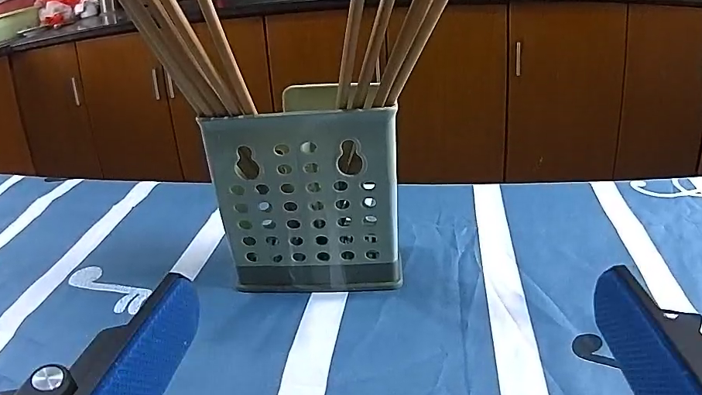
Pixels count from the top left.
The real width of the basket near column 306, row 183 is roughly 13 centimetres.
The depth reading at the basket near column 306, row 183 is 31 centimetres.
